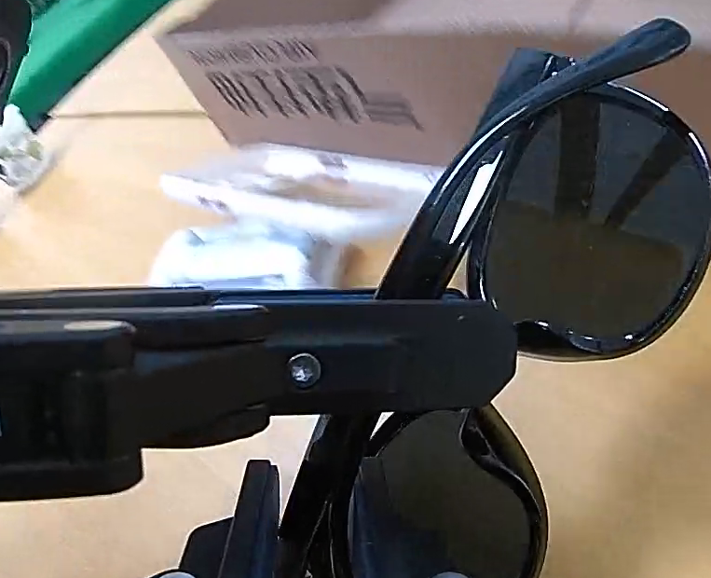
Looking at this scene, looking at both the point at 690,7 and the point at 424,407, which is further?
the point at 690,7

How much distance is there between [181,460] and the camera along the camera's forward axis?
0.233 metres

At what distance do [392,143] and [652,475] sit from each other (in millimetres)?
184

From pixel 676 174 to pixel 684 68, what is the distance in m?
0.068

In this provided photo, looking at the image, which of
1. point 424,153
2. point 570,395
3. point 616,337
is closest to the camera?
point 616,337

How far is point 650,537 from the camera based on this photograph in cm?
14.5

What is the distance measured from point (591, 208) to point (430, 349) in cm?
4.4

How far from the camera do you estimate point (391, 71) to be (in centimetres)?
22.0

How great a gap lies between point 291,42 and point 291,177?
0.092 m

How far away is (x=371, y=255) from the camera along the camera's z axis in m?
0.259

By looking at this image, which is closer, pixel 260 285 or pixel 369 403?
pixel 369 403

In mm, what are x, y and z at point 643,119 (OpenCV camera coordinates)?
(58, -34, 101)

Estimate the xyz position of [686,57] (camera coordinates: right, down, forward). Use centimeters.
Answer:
(9.7, -6.8, 13.7)

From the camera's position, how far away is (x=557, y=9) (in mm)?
326

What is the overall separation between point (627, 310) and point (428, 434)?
4.5cm

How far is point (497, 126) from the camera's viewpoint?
9.8 cm

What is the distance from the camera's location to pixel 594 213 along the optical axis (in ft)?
0.341

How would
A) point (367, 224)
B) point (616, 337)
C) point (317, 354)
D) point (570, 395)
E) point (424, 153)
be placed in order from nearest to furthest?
point (317, 354) → point (616, 337) → point (570, 395) → point (367, 224) → point (424, 153)

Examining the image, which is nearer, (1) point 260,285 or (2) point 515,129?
(2) point 515,129

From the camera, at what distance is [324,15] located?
385 mm

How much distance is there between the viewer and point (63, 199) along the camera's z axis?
465 mm

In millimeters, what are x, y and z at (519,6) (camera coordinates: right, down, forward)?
(113, -190, 344)

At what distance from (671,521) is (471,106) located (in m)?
0.164
